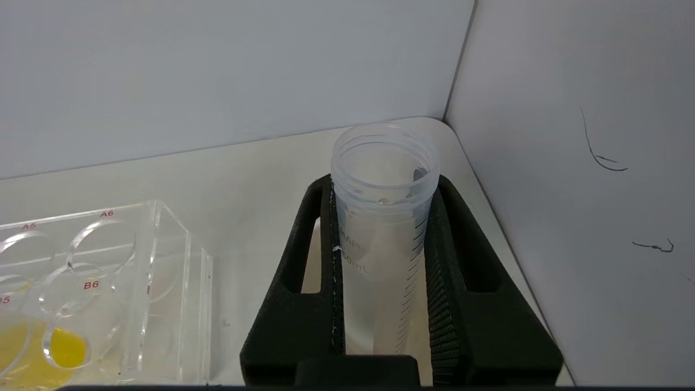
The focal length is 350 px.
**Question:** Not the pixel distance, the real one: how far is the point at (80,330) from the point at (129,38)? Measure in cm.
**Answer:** About 16.1 cm.

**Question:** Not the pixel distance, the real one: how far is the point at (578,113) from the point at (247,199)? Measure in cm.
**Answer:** About 21.1 cm.

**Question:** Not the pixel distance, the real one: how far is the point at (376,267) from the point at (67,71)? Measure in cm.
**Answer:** About 22.7 cm.

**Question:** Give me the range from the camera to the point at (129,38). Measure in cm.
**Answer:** About 20.5 cm.

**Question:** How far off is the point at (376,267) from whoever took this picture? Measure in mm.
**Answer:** About 120 mm.

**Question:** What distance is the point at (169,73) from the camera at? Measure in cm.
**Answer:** About 22.8 cm.

